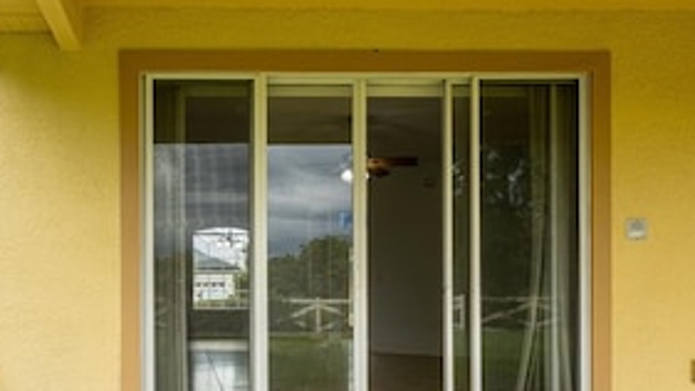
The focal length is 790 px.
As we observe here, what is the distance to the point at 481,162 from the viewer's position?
618 cm

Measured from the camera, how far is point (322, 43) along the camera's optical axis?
19.3 feet

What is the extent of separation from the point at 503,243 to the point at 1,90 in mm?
3865

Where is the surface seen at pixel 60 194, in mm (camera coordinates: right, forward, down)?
(-2066, 5454, -17)

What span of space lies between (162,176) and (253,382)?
1655mm

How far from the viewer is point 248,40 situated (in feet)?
18.9

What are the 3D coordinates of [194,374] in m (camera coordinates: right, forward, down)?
(-1.13, 5.65, 1.32)

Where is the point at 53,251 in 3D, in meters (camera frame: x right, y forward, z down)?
(-2.11, 5.41, 0.39)

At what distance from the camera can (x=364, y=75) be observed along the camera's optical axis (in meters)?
5.98

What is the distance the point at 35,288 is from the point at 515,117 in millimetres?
3779

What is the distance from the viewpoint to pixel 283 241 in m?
5.84

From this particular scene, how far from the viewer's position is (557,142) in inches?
251

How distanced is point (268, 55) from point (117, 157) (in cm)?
131

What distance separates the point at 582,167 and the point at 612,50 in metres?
0.87

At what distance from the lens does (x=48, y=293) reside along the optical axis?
5.38 m

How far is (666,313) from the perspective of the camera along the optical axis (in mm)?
6301

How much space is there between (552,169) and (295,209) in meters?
1.97

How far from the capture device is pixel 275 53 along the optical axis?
229 inches
